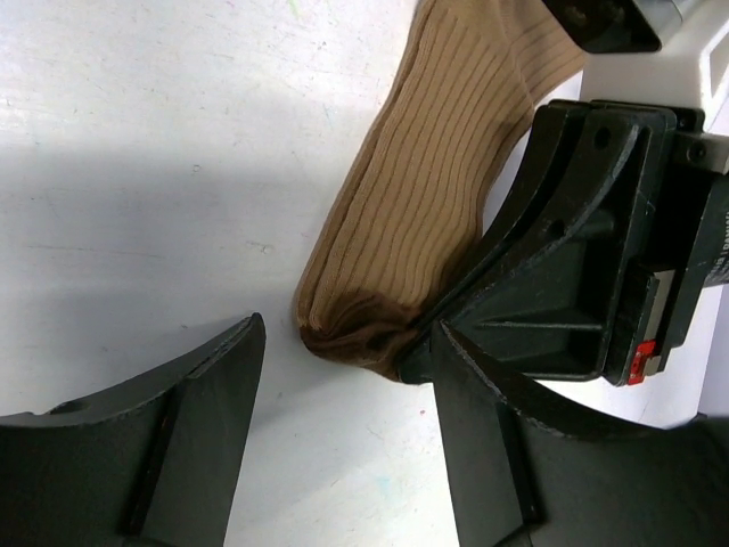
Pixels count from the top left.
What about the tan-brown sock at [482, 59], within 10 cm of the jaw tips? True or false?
False

